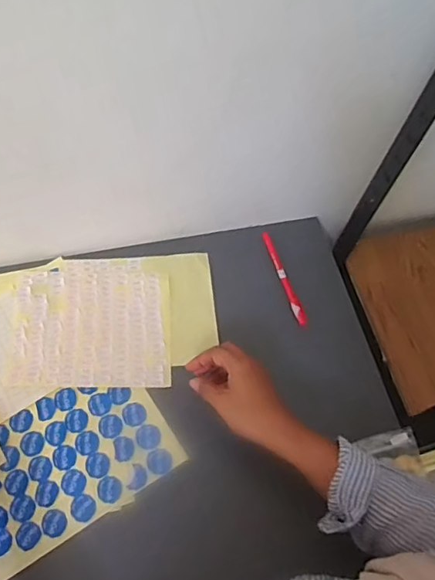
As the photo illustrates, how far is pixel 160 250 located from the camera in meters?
0.710

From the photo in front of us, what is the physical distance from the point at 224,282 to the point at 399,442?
28.3cm

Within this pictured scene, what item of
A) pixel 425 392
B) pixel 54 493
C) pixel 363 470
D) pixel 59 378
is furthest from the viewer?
pixel 425 392

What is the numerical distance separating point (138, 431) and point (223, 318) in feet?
0.603

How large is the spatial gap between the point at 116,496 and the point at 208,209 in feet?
1.294

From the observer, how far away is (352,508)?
0.445 m

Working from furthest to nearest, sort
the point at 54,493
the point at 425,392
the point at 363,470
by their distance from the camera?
the point at 425,392
the point at 54,493
the point at 363,470

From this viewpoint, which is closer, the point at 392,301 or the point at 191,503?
the point at 191,503

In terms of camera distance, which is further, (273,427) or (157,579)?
(157,579)

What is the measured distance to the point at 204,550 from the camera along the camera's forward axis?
56.7 centimetres

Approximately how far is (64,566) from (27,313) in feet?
1.008

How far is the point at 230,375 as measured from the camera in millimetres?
519

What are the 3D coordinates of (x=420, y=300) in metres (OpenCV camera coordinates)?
(0.271, 0.016, 0.723)

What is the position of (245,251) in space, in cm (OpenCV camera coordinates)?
(3.4, -5.2, 69.9)

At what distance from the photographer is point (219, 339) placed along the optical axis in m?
0.635

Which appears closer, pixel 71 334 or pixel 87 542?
pixel 87 542

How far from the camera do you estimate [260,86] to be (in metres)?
0.607

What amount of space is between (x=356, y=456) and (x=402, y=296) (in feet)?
1.033

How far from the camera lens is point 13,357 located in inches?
23.18

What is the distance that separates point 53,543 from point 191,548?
0.161 metres

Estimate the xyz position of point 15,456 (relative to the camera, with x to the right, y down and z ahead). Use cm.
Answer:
(-23.9, 19.7, 53.8)

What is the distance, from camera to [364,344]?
2.117 feet

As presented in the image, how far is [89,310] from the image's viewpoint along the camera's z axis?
635 millimetres
